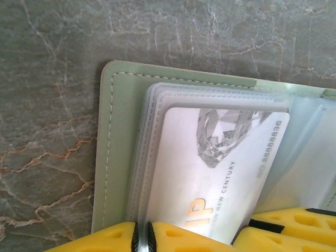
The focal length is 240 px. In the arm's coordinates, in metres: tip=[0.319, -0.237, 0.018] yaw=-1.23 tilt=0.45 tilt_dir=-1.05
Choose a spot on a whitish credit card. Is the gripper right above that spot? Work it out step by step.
Whitish credit card: at (216, 174)
Where the gripper would land: (143, 232)
Gap right in the image ≈ 0.029 m
Gap up in the image ≈ 0.022 m
Image right, in the arm's axes = (cos(yaw), sin(yaw)) = (cos(-1.23), sin(-1.23)) = (0.334, -0.942)
Image up, in the arm's axes = (-sin(yaw), cos(yaw)) = (0.942, 0.334)
Move = gap right × image right + gap up × image up = 0.029 × (0.334, -0.942) + 0.022 × (0.942, 0.334) = (0.030, -0.020) m
New position = tip + move = (0.319, -0.237) + (0.030, -0.020) = (0.349, -0.257) m
Distance to move = √(0.030² + (-0.020)²) = 0.036 m
Lined up (within 0.02 m)? 0.036 ≥ 0.02, so no
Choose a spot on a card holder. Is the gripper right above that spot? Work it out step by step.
Card holder: at (114, 150)
Where the gripper would land: (143, 232)
Gap right in the image ≈ -0.008 m
Gap up in the image ≈ 0.034 m
Image right, in the arm's axes = (cos(yaw), sin(yaw)) = (cos(-1.23), sin(-1.23)) = (0.334, -0.942)
Image up, in the arm's axes = (-sin(yaw), cos(yaw)) = (0.942, 0.334)
Move = gap right × image right + gap up × image up = -0.008 × (0.334, -0.942) + 0.034 × (0.942, 0.334) = (0.029, 0.019) m
New position = tip + move = (0.319, -0.237) + (0.029, 0.019) = (0.348, -0.218) m
Distance to move = √(0.029² + 0.019²) = 0.035 m
Lined up (within 0.02 m)? 0.035 ≥ 0.02, so no
